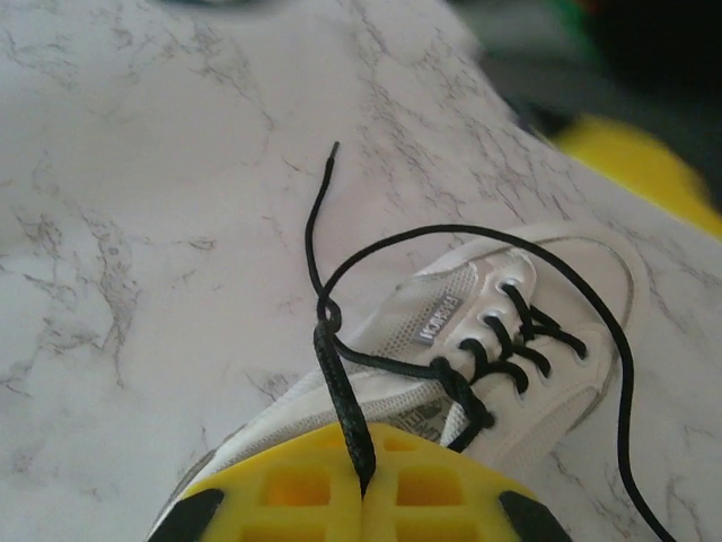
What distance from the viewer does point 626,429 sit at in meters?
0.201

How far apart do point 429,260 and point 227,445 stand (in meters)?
0.145

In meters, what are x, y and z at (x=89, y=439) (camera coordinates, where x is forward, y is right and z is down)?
(0.182, -0.112, 0.068)

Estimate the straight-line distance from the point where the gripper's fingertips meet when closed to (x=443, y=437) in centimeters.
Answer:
3.4

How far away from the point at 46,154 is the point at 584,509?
0.329 metres

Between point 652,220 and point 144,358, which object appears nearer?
point 144,358

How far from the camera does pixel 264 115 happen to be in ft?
0.926

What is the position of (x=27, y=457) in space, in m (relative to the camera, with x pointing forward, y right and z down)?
(0.177, -0.134, 0.074)

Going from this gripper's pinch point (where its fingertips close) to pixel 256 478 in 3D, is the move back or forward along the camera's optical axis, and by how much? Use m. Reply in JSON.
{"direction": "back", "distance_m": 0.025}

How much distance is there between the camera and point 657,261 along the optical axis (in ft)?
0.820

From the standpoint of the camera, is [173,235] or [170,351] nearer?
[170,351]

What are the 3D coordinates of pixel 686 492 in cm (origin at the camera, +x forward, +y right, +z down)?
(19.0, 14.1, 9.4)

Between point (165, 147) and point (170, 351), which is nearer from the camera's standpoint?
point (170, 351)

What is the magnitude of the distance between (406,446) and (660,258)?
24.0 centimetres

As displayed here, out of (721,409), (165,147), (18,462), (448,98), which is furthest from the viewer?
(448,98)

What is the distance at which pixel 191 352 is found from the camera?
20.3 cm

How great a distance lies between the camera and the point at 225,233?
0.237m

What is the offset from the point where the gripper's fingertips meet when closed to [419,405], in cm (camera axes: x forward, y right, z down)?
(3.3, 1.6, 0.1)

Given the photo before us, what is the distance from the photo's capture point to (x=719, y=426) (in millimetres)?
206

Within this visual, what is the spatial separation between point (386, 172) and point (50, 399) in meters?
0.203

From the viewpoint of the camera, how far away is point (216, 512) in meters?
0.060

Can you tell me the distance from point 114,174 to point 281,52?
14.6 cm

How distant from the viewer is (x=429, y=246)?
24.2 cm

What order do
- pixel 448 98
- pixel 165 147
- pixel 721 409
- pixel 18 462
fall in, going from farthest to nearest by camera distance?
pixel 448 98, pixel 165 147, pixel 721 409, pixel 18 462

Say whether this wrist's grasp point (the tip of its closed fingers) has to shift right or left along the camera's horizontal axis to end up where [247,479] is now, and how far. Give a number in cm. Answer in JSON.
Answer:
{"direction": "left", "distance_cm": 1.8}

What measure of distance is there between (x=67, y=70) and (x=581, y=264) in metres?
0.331

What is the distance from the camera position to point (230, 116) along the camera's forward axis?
0.279 m
